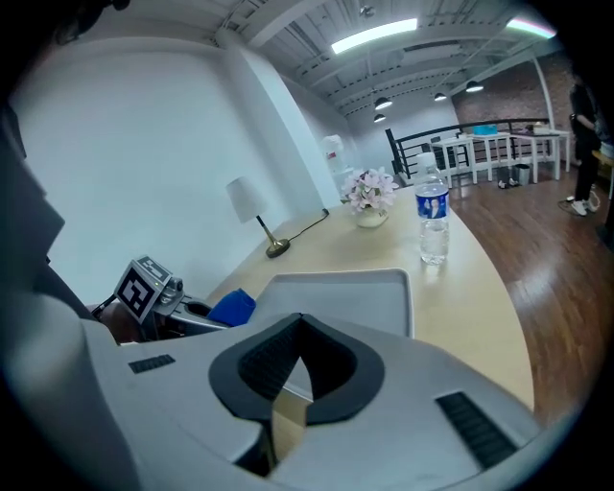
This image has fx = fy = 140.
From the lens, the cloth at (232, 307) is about 20.4 centimetres away.
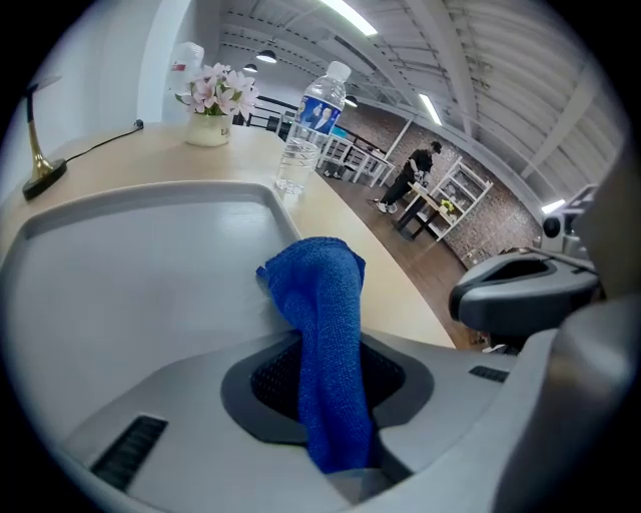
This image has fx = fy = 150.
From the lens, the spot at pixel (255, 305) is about 11.0 centimetres away.
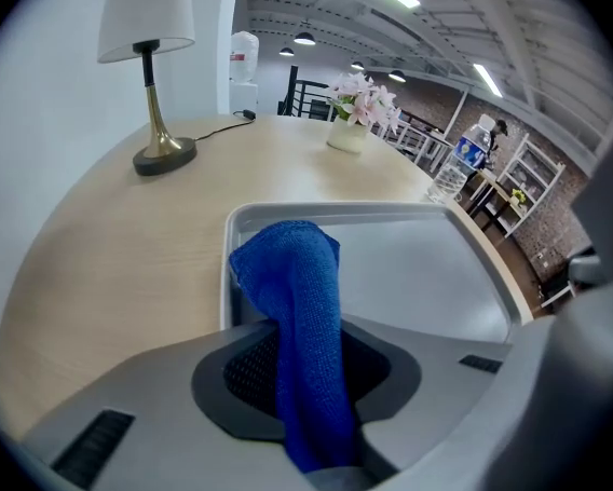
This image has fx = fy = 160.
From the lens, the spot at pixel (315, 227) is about 11.5 centimetres away.
